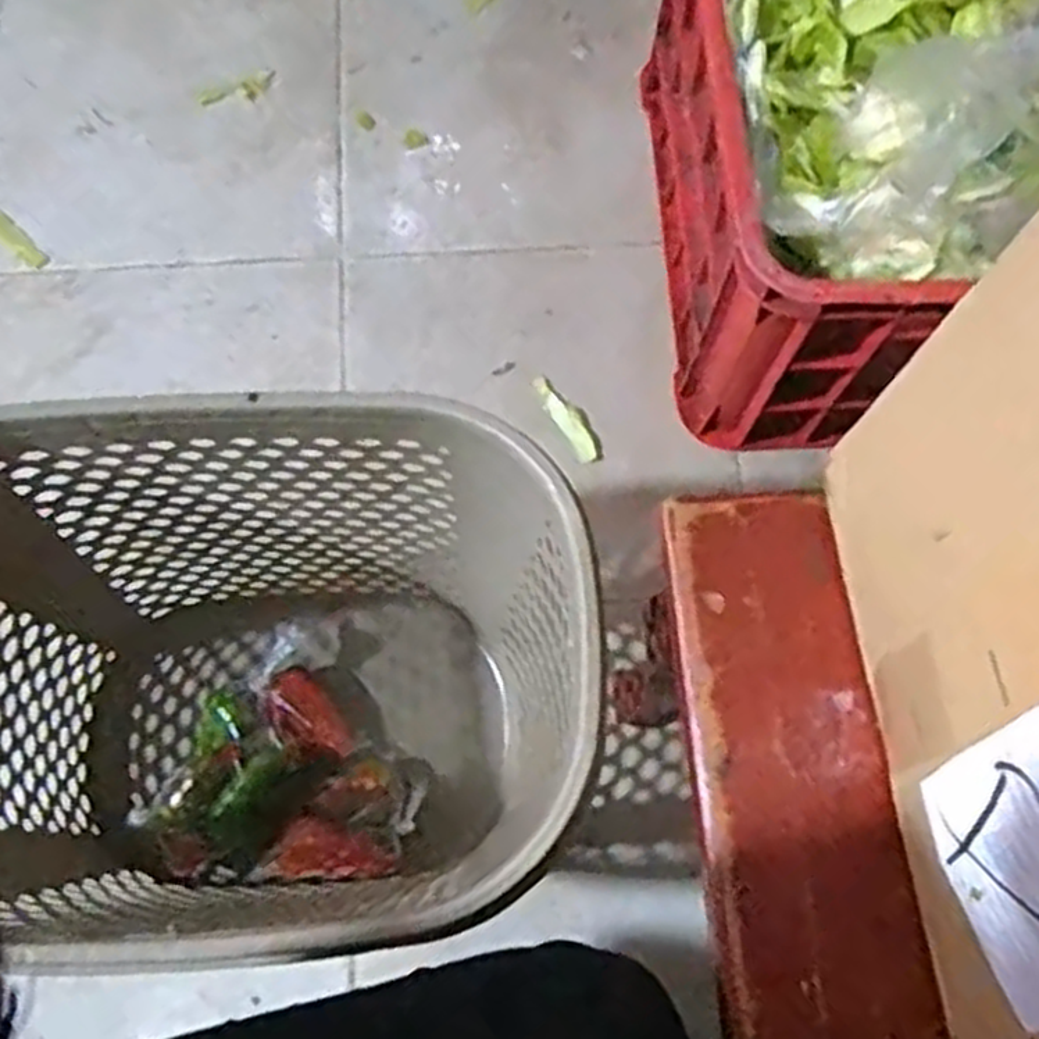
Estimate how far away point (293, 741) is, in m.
0.839
